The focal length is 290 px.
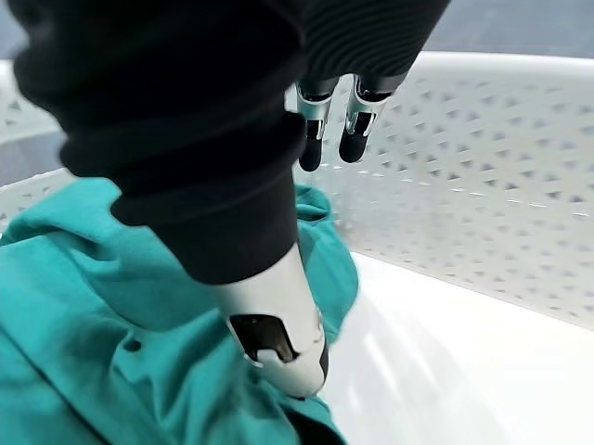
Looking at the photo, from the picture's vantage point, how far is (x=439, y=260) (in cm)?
25.6

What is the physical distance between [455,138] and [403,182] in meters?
0.046

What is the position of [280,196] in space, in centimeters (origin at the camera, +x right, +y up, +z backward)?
(0.0, 0.9, -6.3)

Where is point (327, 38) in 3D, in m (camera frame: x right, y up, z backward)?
(0.014, 0.061, -0.091)

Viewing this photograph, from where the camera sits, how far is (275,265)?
0.066 m

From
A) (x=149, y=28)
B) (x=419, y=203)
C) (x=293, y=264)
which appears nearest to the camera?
(x=149, y=28)

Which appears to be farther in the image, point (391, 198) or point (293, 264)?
point (391, 198)

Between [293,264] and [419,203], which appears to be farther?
[419,203]

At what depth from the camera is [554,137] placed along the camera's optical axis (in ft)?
0.602

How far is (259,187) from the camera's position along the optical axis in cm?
5.5

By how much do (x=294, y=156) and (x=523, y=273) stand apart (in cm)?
25.3

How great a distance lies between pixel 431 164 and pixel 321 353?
0.196 meters

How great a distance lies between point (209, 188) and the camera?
52mm

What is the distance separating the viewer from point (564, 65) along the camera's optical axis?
0.545 feet

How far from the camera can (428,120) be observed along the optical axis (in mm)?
211

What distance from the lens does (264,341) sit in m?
0.073

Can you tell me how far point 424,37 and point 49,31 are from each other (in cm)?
10.9
